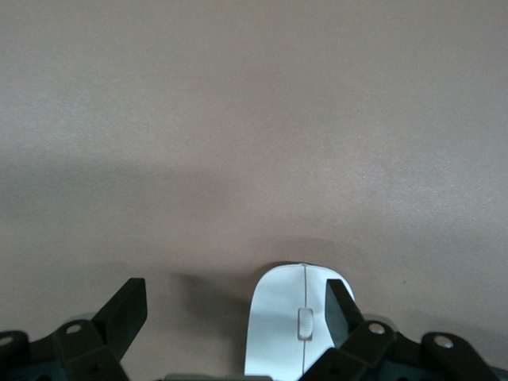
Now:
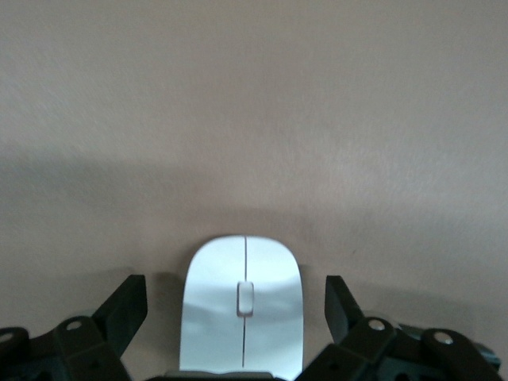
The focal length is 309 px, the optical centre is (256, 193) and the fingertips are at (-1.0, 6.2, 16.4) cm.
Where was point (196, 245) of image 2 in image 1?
[259, 271]
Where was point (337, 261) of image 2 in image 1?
[389, 291]
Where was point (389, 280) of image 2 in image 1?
[438, 310]
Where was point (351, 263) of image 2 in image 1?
[402, 292]
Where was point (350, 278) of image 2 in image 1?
[400, 307]
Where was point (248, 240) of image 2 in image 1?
[307, 268]
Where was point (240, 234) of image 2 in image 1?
[300, 263]
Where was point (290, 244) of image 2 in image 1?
[345, 273]
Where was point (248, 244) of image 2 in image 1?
[308, 273]
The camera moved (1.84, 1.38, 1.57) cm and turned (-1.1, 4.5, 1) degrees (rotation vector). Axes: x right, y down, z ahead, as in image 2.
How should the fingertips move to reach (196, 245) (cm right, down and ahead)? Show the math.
Match in image 1: (259, 271)
Lens distortion: small
Corrected for the turn = (259, 271) rotated by (1.1, -4.5, -1) degrees = (236, 265)
Disparity in x = 236 - 196 = 40 px
Pixels from centre = 236 - 256 = -20 px
Depth = (focal length * move right - pixels from centre * move ahead) / disparity = (309 * 1.84 - (-20) * 1.57) / 40 = (568.56 - (-31.4)) / 40 = 599.96 / 40 = 15.0 cm
Right of the camera = (x - centre x) * depth / focal length = (196 - 256) * 15.0 / 309 = -2.9 cm
Down from the camera = (y - centre y) * depth / focal length = (245 - 193) * 15.0 / 309 = 2.5 cm
From the fingertips = (right, down, depth) - fingertips = (-2.9, 2.5, 15.0) - (-1.0, 6.2, 16.4) = (-1.9, -3.7, -1.4) cm
If I closed now, would that point be between the fingertips? no
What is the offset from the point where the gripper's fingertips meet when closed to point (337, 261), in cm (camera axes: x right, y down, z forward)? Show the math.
Match in image 1: (389, 291)
Lens distortion: small
Corrected for the turn = (389, 291) rotated by (1.1, -4.5, -1) degrees = (362, 280)
Disparity in x = 362 - 337 = 25 px
Pixels from centre = 362 - 256 = 106 px
Depth = (focal length * move right - pixels from centre * move ahead) / disparity = (309 * 1.84 - 106 * 1.57) / 25 = (568.56 - 166.42) / 25 = 402.14 / 25 = 16.1 cm
Right of the camera = (x - centre x) * depth / focal length = (337 - 256) * 16.1 / 309 = 4.2 cm
Down from the camera = (y - centre y) * depth / focal length = (261 - 193) * 16.1 / 309 = 3.5 cm
From the fingertips = (right, down, depth) - fingertips = (4.2, 3.5, 16.1) - (-1.0, 6.2, 16.4) = (5.2, -2.7, -0.3) cm
If I closed now, would that point be between the fingertips? no
